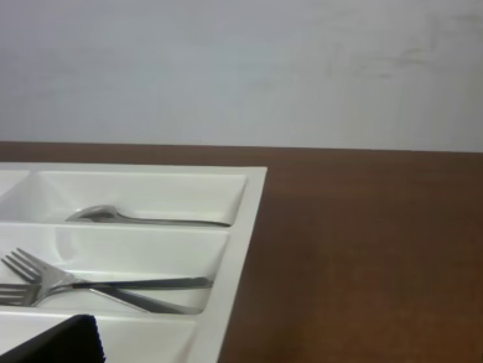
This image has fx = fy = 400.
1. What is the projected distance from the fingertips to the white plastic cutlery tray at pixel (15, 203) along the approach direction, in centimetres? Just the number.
30.0
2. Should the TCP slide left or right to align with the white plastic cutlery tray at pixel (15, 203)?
left
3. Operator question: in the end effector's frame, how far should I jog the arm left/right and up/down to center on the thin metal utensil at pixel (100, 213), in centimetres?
20.9 left, then 13.8 down
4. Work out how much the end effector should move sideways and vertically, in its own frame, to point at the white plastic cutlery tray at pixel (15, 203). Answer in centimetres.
28.9 left, then 11.7 down
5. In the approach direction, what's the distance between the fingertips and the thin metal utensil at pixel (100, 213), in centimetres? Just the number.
31.6
